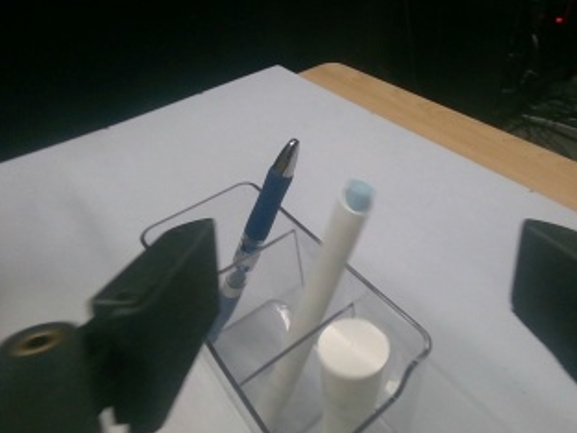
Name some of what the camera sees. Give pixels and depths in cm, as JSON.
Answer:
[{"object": "short white cylinder", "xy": [350, 358], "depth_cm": 15.7}]

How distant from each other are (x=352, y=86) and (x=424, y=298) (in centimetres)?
38.0

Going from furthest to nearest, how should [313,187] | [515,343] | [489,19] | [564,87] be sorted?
1. [564,87]
2. [489,19]
3. [313,187]
4. [515,343]

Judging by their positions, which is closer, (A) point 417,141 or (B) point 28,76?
(A) point 417,141

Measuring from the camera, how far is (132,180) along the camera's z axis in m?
0.411

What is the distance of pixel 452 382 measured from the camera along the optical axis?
22.1 centimetres

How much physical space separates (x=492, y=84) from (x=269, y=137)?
54.59 inches

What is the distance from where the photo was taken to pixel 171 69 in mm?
836

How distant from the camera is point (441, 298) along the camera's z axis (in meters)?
0.264

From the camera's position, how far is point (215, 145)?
44.3cm

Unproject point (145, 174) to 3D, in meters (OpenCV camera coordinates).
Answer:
(-0.143, -0.042, 0.416)

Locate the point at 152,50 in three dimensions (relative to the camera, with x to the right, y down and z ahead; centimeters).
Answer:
(-26.1, -32.1, 80.0)

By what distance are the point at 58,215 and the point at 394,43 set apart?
132.3cm

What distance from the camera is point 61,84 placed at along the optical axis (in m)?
0.720

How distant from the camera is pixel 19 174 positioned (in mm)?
440

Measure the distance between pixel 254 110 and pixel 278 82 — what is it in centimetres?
8.0

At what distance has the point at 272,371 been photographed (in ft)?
0.551

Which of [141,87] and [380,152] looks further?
[141,87]
